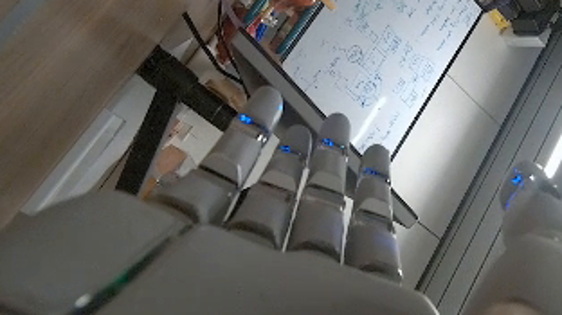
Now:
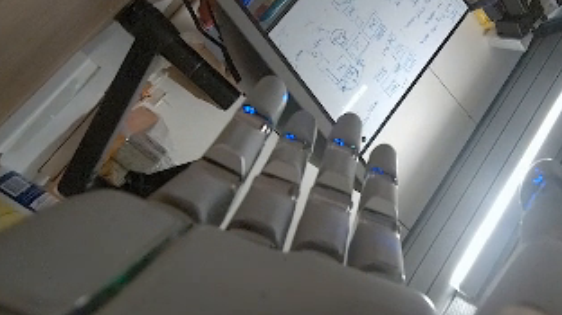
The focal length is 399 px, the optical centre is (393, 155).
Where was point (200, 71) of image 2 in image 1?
[220, 114]
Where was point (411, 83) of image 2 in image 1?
[431, 91]
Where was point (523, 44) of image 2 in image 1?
[541, 39]
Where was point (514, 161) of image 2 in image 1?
[542, 160]
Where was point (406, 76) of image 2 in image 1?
[424, 85]
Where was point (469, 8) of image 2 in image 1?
[483, 10]
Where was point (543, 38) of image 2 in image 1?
[561, 32]
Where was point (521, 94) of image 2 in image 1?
[544, 91]
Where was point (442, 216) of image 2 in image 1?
[472, 223]
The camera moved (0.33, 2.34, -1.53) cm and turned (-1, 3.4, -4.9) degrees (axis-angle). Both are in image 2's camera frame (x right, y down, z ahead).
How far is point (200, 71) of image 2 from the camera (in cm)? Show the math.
In image 1: (220, 114)
Lens distortion: small, but non-square pixels can throw off triangulation
Estimated depth ≈ 55.4 cm
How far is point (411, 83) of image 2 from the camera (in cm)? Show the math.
In image 1: (431, 91)
Lens distortion: small
Corrected for the turn = (431, 91) rotated by (1, -3.4, 4.9) degrees = (413, 87)
Disparity in y = 87 − 83 = 4 px, too small to triangulate
Estimated depth ≈ 235.2 cm
